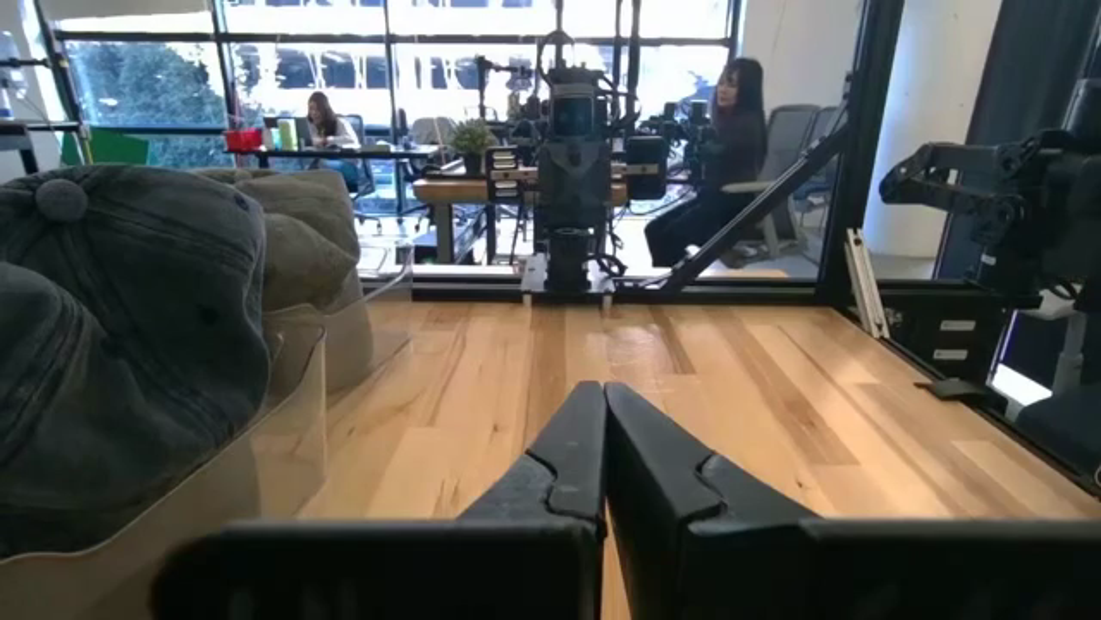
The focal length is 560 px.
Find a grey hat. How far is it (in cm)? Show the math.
Position in the image: (135, 352)
Edges: (134, 167), (134, 515)
Size in the image = 515 - 167 = 348 px
Actual size ≈ 15.1 cm
Depth = focal length · actual size / size in the image = 560 · 15.1 / 348 = 24.3 cm
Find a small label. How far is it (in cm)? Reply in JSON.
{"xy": [950, 326], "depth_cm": 77.0}
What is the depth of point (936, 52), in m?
3.543
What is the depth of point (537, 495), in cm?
6.4
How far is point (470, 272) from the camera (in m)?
0.855
